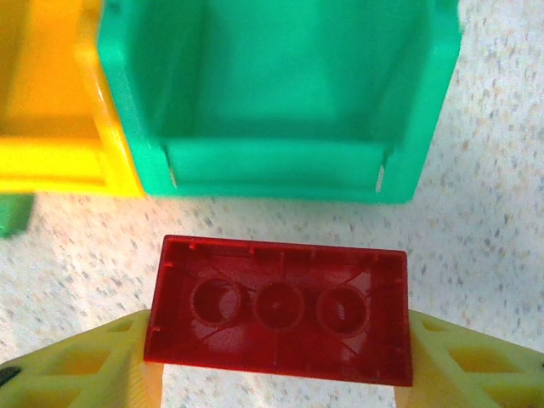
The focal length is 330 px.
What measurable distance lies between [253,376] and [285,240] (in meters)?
0.069

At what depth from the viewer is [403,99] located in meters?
0.126

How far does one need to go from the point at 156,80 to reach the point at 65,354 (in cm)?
11.3

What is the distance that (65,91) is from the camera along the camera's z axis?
202 millimetres

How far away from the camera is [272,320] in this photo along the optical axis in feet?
0.275

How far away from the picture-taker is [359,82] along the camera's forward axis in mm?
187

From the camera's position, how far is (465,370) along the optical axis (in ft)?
0.199

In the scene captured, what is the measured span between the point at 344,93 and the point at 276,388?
0.522ft

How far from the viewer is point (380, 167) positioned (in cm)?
14.0

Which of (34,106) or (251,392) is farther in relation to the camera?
(34,106)

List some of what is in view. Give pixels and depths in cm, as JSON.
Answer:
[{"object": "red lego", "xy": [279, 310], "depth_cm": 8.6}]

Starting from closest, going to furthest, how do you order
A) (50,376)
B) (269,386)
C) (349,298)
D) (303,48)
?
(50,376), (349,298), (269,386), (303,48)

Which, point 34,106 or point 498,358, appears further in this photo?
point 34,106

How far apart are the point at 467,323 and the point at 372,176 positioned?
89mm

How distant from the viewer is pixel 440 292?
0.164m

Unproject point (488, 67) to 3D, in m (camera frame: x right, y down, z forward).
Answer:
(0.121, -0.078, 0.185)

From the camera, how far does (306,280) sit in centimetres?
8.9

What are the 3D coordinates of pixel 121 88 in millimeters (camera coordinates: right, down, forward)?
(-56, -44, 123)
